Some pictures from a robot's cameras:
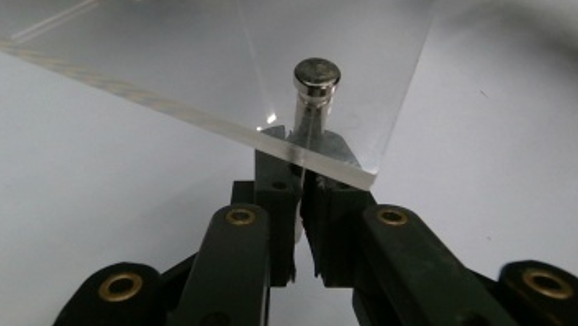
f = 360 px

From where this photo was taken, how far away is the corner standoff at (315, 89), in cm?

8.3 centimeters.

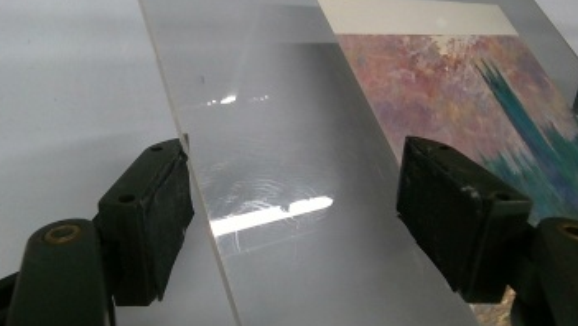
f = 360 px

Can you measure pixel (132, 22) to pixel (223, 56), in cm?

3.5 centimeters.

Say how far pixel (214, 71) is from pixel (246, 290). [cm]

8.2 centimeters.

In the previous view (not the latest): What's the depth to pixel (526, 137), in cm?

20.8 centimeters.

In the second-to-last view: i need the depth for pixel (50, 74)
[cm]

14.4 centimeters.

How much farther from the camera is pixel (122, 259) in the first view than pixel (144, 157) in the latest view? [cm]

2.9 centimeters.

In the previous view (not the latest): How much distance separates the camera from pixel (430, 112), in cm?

19.6 centimeters.

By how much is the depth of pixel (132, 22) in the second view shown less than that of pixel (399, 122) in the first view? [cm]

5.8 centimeters.

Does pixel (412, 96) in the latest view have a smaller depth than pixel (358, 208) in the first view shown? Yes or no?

No.

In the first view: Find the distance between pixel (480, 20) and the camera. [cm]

26.1 centimeters.

